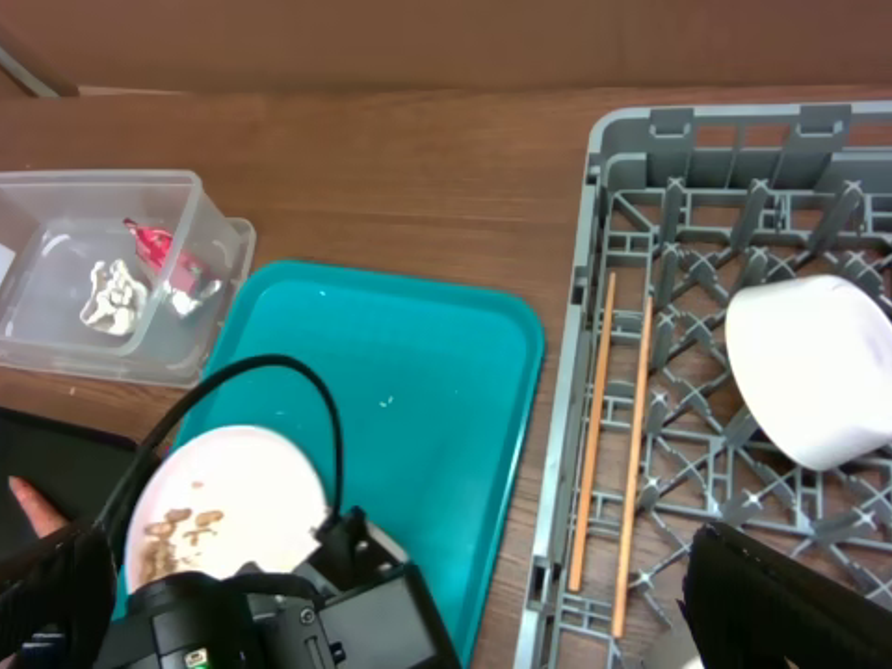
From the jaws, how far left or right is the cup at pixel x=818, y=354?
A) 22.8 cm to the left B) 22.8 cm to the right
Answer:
B
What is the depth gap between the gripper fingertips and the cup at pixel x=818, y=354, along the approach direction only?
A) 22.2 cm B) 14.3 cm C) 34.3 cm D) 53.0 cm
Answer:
A
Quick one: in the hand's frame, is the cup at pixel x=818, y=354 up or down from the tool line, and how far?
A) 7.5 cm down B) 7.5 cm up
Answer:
A
